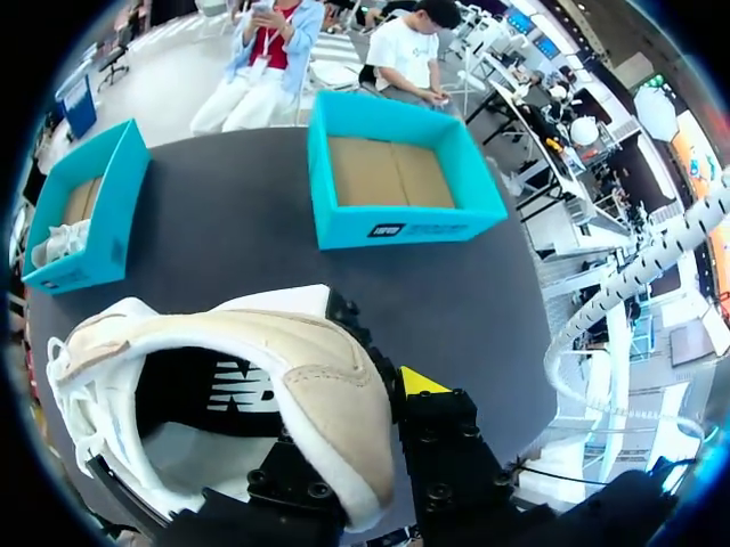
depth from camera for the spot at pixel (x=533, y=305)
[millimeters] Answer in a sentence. The depth of the spot at pixel (x=533, y=305) is 632 mm.
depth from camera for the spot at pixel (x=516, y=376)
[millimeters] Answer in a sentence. The depth of the spot at pixel (x=516, y=376) is 538 mm.
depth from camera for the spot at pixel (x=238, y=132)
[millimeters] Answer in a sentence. The depth of the spot at pixel (x=238, y=132) is 409 mm.
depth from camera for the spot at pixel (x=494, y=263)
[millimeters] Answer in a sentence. The depth of the spot at pixel (x=494, y=263) is 597 mm.
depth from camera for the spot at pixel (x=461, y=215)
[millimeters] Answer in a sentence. The depth of the spot at pixel (x=461, y=215) is 401 mm.
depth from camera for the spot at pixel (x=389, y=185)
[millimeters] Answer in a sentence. The depth of the spot at pixel (x=389, y=185) is 518 mm.
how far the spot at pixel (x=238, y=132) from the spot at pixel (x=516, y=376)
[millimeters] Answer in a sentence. A string stretched from the spot at pixel (x=238, y=132) to the spot at pixel (x=516, y=376) would measure 933 mm.
